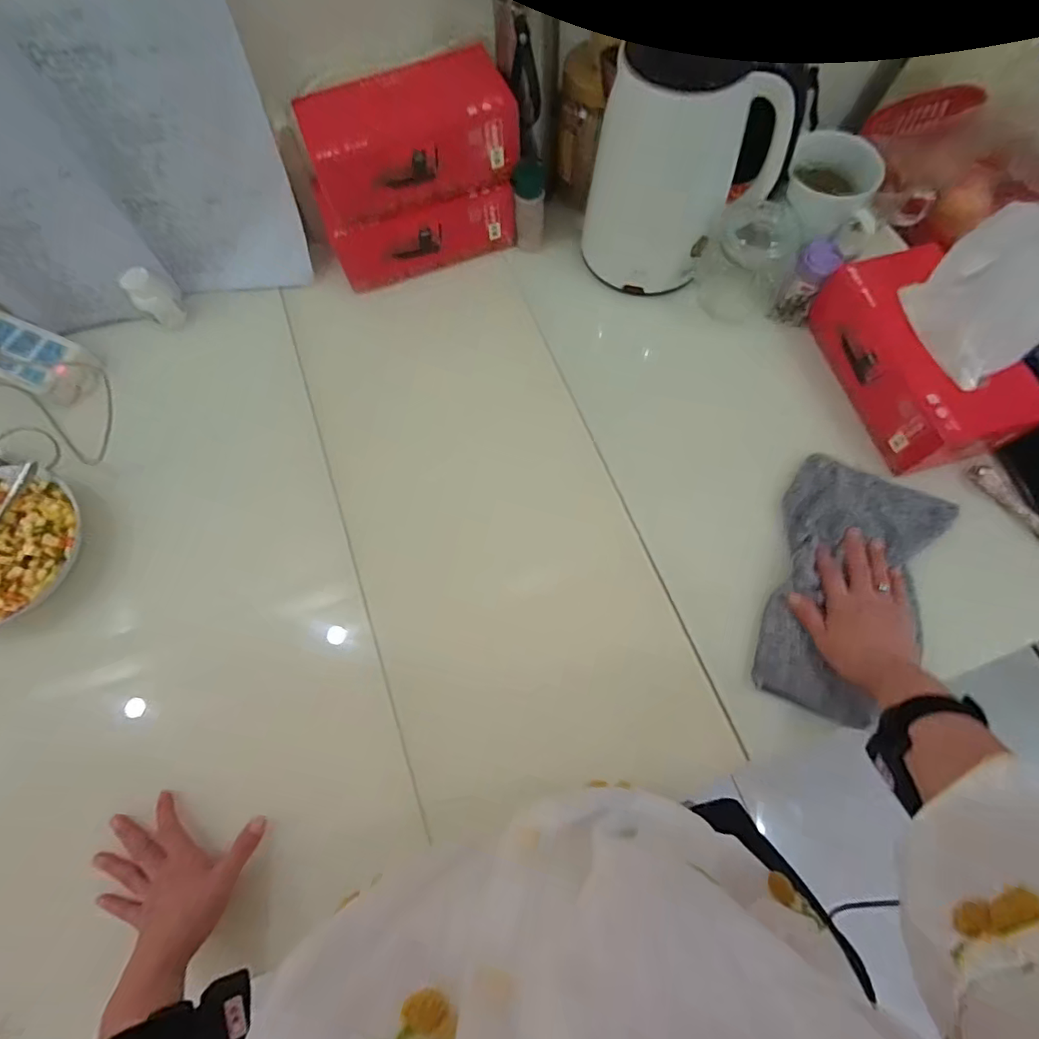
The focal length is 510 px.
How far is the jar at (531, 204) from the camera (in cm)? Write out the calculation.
Edge pixels: (528, 157), (528, 251)
Actual size ≈ 12.2 cm
Size in pixels = 251 - 157 = 94 px
Depth = focal length × actual size / size in pixels = 510 × 12.2 / 94 = 66.2 cm
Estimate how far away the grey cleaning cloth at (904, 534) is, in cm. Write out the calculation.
Edge pixels: (881, 476), (787, 702)
Actual size ≈ 24.8 cm
Size in pixels = √((881 - 787)² + (702 - 476)²) = 245 px
Depth = focal length × actual size / size in pixels = 510 × 24.8 / 245 = 51.6 cm
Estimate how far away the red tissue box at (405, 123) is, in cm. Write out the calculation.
Edge pixels: (311, 169), (517, 106)
Actual size ≈ 24.7 cm
Size in pixels = √((517 - 311)² + (169 - 106)²) = 215 px
Depth = focal length × actual size / size in pixels = 510 × 24.7 / 215 = 58.6 cm
